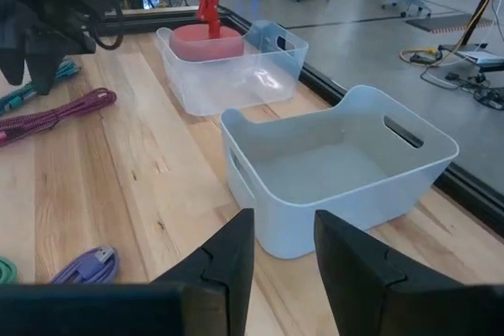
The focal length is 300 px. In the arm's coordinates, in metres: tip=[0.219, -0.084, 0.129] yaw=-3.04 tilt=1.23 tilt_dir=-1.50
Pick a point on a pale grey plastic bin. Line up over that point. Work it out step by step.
Pale grey plastic bin: at (349, 160)
Going straight down, the gripper lands: below the image
Offset right in the image ≈ 0.117 m
Offset up in the image ≈ 0.223 m
Image right, in the arm's axes = (cos(yaw), sin(yaw)) = (cos(-3.04), sin(-3.04)) = (-0.995, -0.101)
Image up, in the arm's axes = (-sin(yaw), cos(yaw)) = (0.101, -0.995)
Move = offset right × image right + offset up × image up = 0.117 × (-0.995, -0.101) + 0.223 × (0.101, -0.995) = (-0.094, -0.234) m
Target = tip + move = (0.219, -0.084) + (-0.094, -0.234) = (0.125, -0.318) m
Distance to move = √((-0.094)² + (-0.234)²) = 0.252 m
Lined up before moving (within 0.02 m)? 0.252 ≥ 0.02, so no
